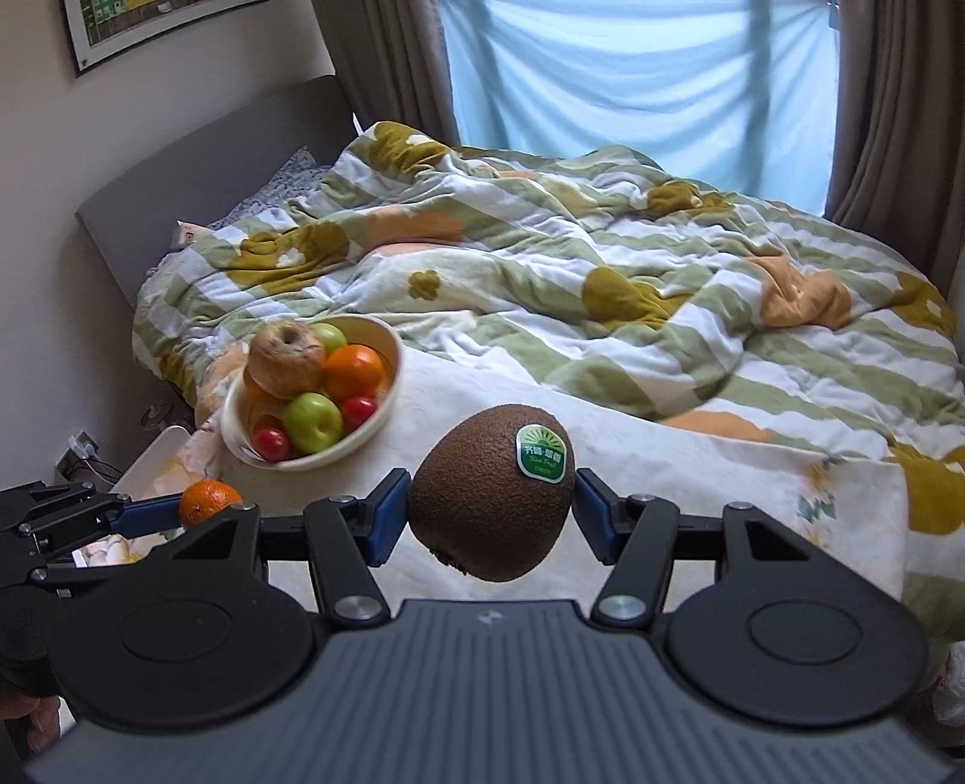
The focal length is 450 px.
If the robot exchanged the positions of the brown kiwi and the small red fruit at column 269, row 442, would the small red fruit at column 269, row 442 appear on the right or left of the brown kiwi?
Options: left | right
right
Starting at the small red fruit at column 269, row 442 in the picture, which horizontal direction leads toward the brown kiwi, right or left?
Options: left | right
right
Moving at the same steady speed straight from the camera, which could the gripper reach first, the small red fruit at column 269, row 442 or the brown kiwi?
Options: the brown kiwi | the small red fruit
the brown kiwi
If the small red fruit at column 269, row 442 and the brown kiwi were towed in a line straight toward the camera, would the small red fruit at column 269, row 442 be in front?
Options: yes | no
no
